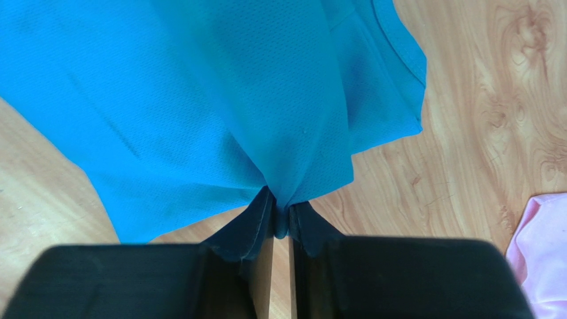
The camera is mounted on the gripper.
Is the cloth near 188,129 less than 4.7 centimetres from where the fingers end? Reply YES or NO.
NO.

